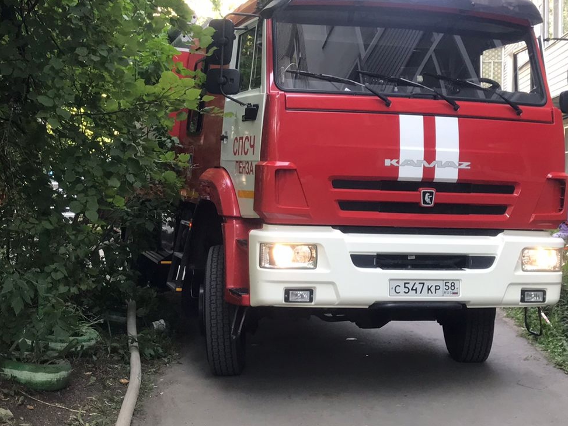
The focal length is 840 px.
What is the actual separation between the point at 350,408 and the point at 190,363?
67.1 inches

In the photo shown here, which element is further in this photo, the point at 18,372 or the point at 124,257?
the point at 124,257

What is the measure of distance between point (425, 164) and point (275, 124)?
103 centimetres

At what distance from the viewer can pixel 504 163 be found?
5834 mm

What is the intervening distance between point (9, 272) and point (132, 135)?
4.36ft

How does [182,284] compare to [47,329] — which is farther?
[182,284]

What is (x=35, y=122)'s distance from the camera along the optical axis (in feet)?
18.1

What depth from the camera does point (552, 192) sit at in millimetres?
6054

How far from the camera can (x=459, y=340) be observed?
6.96 m

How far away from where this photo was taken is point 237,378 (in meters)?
6.58

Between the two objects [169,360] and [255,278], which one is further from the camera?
[169,360]

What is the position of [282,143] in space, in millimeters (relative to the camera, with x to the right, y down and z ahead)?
(-12, -451, 5449)

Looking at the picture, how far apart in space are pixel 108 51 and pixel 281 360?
10.2 ft

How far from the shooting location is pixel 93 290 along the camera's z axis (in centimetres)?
751

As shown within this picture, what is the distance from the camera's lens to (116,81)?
5.58m

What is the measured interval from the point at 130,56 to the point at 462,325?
3434mm

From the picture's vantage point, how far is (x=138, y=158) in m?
5.87

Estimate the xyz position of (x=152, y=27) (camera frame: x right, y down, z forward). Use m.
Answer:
(-0.88, -1.24, 5.59)

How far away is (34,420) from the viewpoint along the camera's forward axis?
5.17m

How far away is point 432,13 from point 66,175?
280 cm

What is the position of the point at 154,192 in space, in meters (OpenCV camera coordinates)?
(-1.13, -0.18, 7.34)
